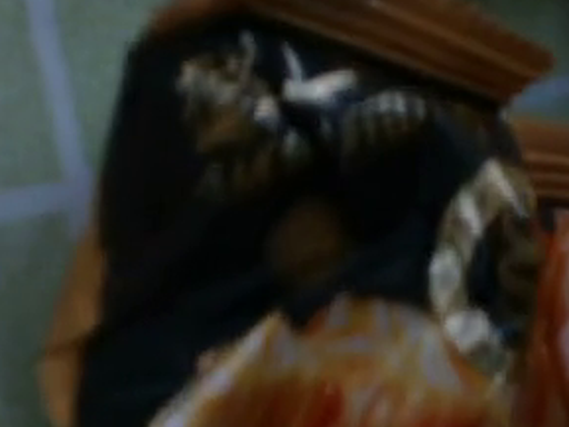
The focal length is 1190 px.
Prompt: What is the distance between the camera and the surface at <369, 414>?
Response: approx. 102 mm

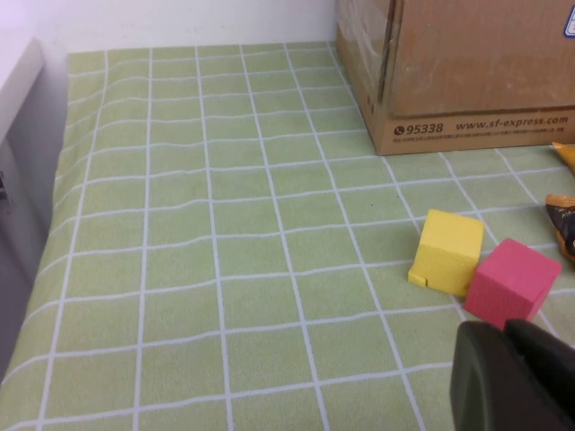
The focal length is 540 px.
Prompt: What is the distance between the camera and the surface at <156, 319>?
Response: approx. 345 mm

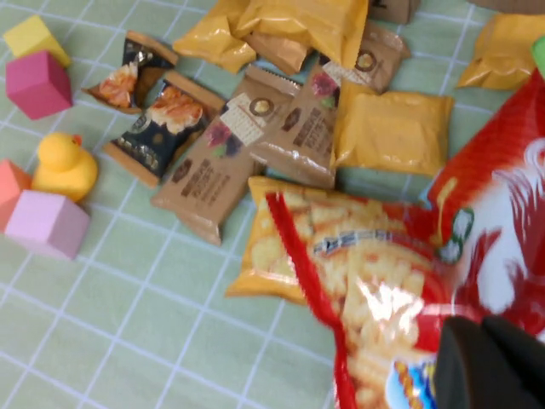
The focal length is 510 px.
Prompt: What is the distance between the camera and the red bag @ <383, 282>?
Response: approx. 255 mm

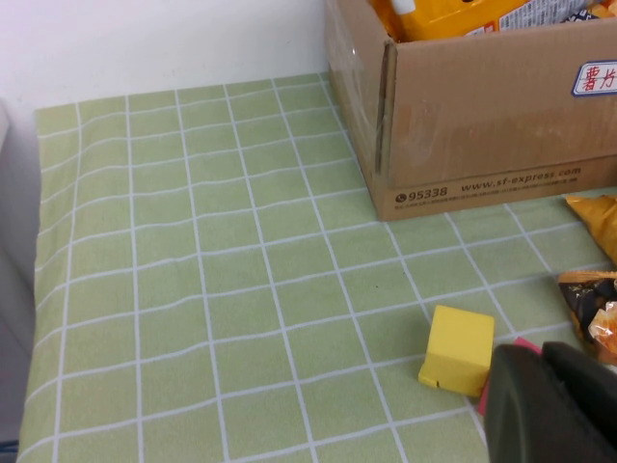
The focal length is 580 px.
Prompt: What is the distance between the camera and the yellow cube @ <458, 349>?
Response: approx. 352 mm

